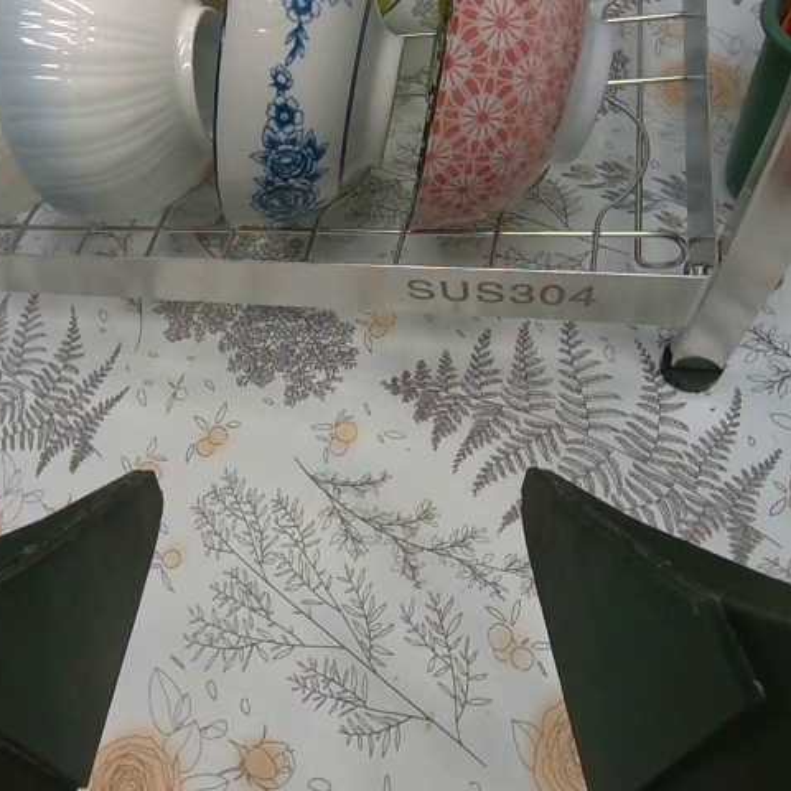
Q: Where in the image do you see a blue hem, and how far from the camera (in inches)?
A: I can't tell, because I don't see any blue hem.
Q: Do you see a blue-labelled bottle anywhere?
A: no
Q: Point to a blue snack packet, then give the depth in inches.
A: I can't answer that: there isn't a blue snack packet in the photo.
